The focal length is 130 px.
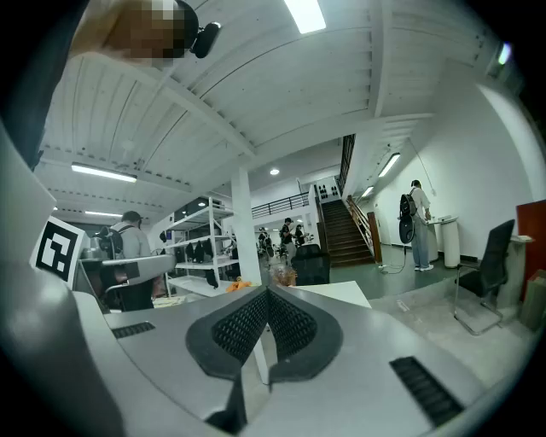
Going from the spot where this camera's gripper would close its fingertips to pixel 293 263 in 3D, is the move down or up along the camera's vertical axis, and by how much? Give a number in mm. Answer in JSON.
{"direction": "down", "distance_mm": 496}

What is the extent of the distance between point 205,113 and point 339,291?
2.175m

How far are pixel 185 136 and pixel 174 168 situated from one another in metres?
0.934

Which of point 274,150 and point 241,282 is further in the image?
point 274,150

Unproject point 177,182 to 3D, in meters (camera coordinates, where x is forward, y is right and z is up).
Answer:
(2.557, -2.135, 0.921)

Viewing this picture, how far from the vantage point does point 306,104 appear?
4.319 ft

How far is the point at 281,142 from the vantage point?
1.873 m

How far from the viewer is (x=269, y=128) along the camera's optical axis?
5.543ft

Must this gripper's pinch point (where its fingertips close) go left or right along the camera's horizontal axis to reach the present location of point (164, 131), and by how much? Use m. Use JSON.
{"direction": "left", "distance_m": 1.452}

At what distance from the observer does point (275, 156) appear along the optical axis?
204.5 centimetres

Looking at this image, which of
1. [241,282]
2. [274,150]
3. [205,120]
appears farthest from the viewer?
[274,150]

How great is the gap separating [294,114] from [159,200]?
13.238 feet

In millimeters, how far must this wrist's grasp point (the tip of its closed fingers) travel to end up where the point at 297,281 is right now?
1696

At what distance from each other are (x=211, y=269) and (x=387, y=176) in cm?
533.6

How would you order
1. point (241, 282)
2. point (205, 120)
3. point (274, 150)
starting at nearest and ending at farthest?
point (205, 120)
point (241, 282)
point (274, 150)

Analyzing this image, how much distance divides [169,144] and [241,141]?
1162mm

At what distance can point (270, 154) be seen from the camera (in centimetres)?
199.2

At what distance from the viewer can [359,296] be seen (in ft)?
2.401

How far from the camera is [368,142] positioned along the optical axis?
77.50 inches

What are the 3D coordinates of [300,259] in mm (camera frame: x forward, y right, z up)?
(1634, 399, -498)

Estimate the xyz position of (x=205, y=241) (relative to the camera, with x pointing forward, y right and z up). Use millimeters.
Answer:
(1677, -902, -278)

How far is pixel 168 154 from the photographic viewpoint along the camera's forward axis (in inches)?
68.17

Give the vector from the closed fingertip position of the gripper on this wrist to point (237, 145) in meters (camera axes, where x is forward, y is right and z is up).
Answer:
(1.622, -0.477, 1.188)

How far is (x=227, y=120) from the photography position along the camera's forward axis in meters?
1.427

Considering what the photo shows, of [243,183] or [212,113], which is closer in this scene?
[212,113]

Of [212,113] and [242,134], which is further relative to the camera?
[242,134]

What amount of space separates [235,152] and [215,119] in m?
0.867
